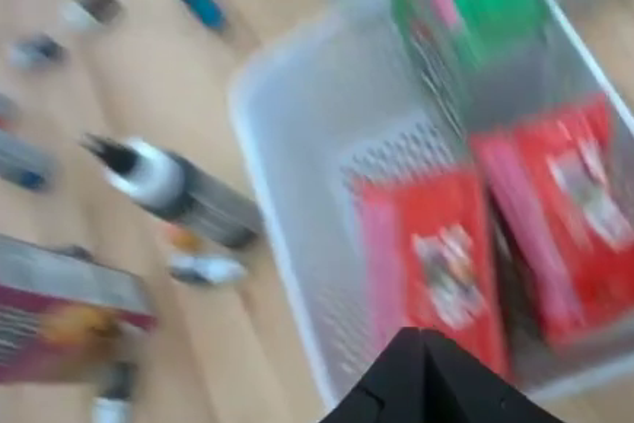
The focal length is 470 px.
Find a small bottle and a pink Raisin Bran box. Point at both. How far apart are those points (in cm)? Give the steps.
Small bottle: at (179, 194), depth ~ 24.2 cm
Pink Raisin Bran box: at (15, 296), depth ~ 23.5 cm
Offset across the image ~ 9.6 cm
Depth offset = 24.2 - 23.5 = 0.7 cm
Straight-line distance = sqrt(offset across the image**2 + depth offset**2) = sqrt(9.6**2 + 0.7**2) = 9.6 cm
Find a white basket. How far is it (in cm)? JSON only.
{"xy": [333, 118], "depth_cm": 27.5}
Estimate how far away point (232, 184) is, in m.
0.325
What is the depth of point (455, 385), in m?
0.075
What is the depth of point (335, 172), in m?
0.295
